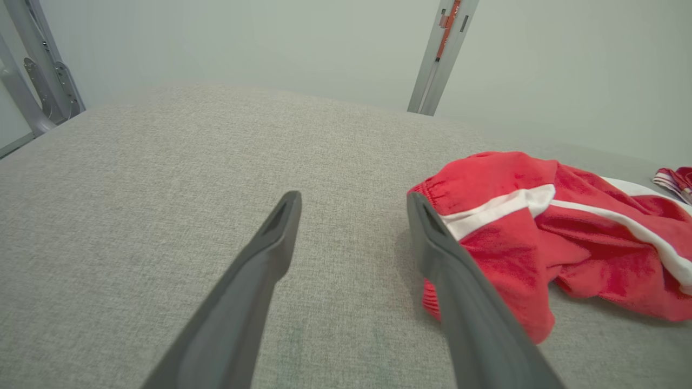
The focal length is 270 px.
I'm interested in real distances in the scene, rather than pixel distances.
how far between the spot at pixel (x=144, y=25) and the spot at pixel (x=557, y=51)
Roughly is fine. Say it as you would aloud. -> One hundred two centimetres
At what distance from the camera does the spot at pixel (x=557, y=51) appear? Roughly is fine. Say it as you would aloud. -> Sixty-two centimetres
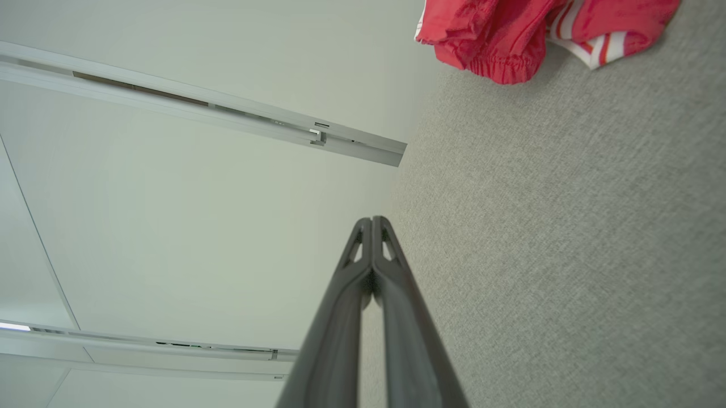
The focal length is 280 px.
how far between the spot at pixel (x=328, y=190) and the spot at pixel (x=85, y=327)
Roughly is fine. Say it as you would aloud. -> One hundred ten centimetres
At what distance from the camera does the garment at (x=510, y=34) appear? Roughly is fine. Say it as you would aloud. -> Sixteen centimetres
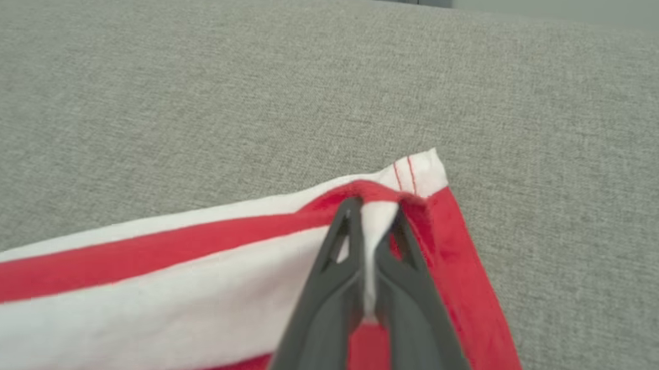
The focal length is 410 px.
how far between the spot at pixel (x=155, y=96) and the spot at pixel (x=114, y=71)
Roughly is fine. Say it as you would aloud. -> Four centimetres
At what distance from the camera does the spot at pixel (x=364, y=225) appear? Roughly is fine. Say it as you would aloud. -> Nine centimetres
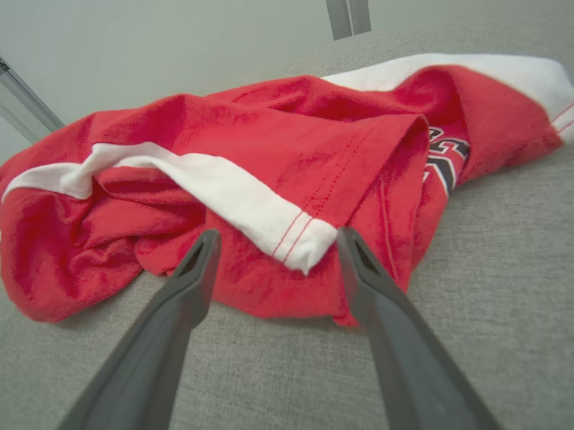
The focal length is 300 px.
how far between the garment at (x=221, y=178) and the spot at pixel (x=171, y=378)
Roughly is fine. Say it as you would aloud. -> Nine centimetres
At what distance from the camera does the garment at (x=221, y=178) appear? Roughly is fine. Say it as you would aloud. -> Thirteen centimetres
